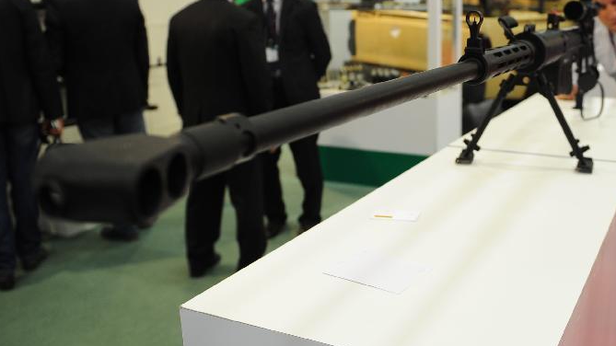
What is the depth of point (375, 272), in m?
1.23
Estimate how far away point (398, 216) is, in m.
1.51
